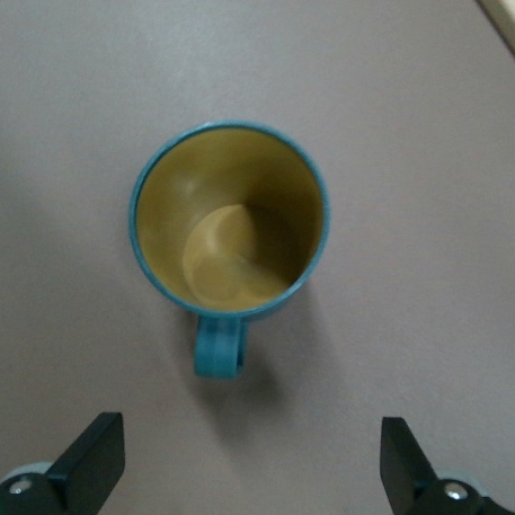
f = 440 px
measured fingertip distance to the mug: 6.0 inches
